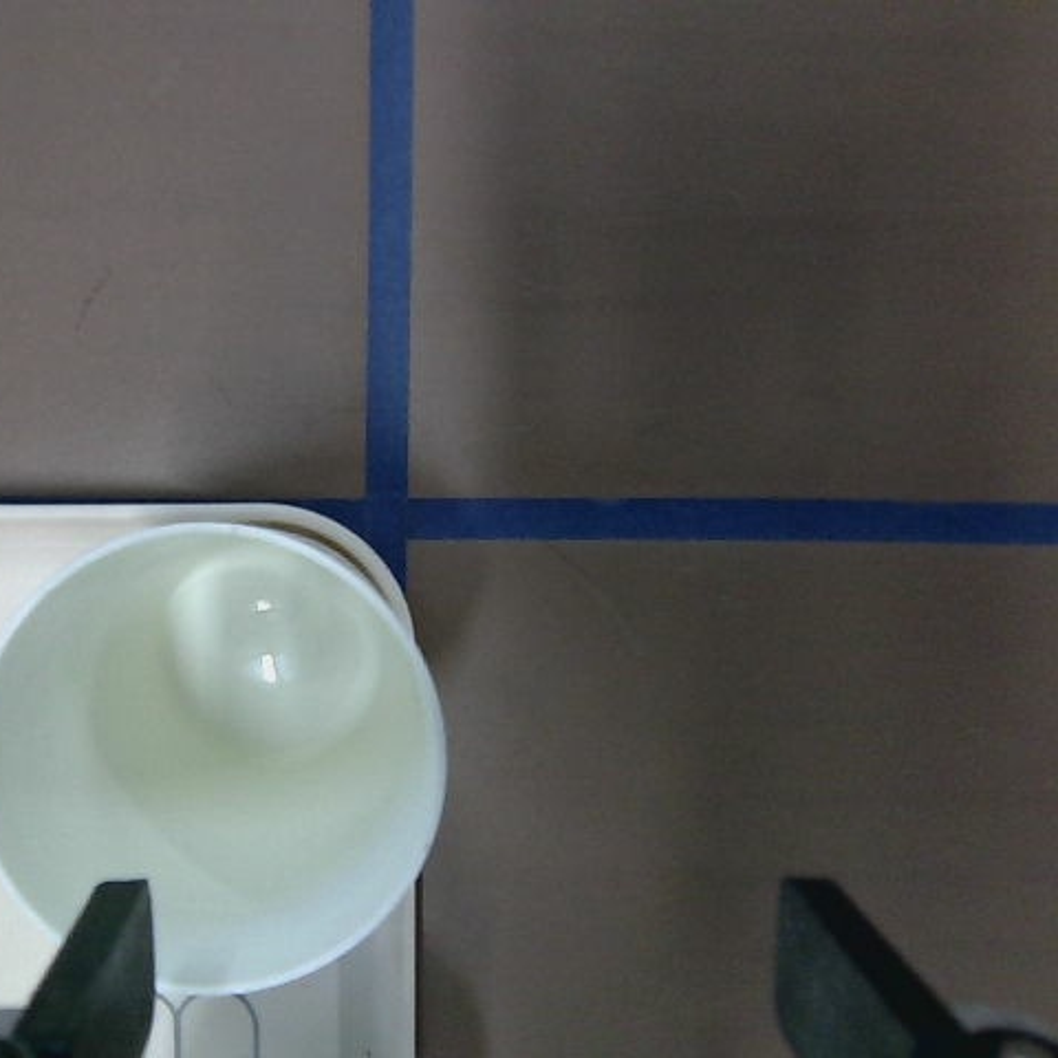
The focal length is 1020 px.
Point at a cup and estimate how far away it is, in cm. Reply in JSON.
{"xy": [206, 717], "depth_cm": 24.5}
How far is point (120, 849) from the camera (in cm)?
19.0
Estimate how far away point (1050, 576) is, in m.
0.242
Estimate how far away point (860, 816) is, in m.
0.248
